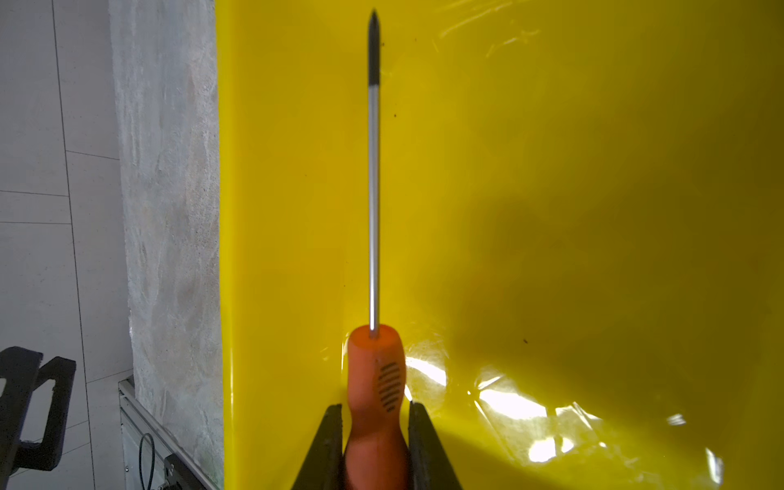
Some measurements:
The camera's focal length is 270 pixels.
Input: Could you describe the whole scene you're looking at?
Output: A screwdriver with an orange handle and a dark tip points away from me, with its handle between my two dark gripper fingers. Below it is a glossy yellow surface with bright reflections. To the left are a mottled grey surface and a pale tiled floor, with some dark equipment near the lower left corner.
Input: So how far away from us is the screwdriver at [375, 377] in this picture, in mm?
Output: approx. 75 mm
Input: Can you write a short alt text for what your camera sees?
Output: A screwdriver with an orange handle held by dark gripper fingers over a shiny yellow surface.
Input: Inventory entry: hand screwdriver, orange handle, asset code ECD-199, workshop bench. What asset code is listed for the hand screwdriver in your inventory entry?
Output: The asset code listed is ECD-199.
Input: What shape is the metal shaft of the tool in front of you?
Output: The shaft is long, thin and straight, like a slender rod.
